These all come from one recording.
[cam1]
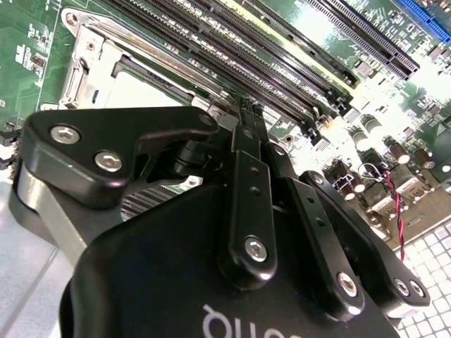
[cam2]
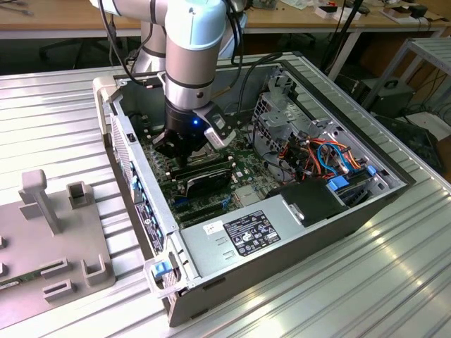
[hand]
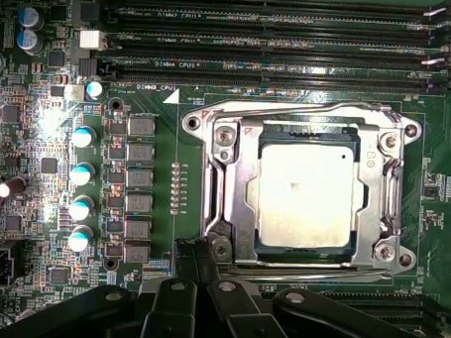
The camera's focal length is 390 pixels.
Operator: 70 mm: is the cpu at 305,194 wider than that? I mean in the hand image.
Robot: no
